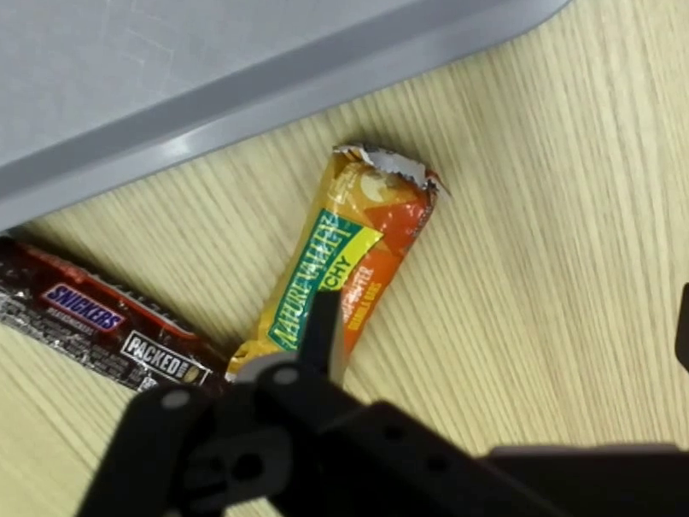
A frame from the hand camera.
> closest to cam between the point at (221, 314) and the point at (334, 8)?
point at (334, 8)
> Tell me the distance from the viewpoint to the point at (563, 196). (in inches)
9.6
> What's the camera depth reading for the point at (446, 175)? (in inches)
9.6
> How far away from the viewer does the point at (640, 38) sit? (in inches)
8.3
> What is the depth value of the point at (602, 26)? (in inches)
8.3
> From this vantage point, how far off is the point at (207, 2)? (in inches)
8.5
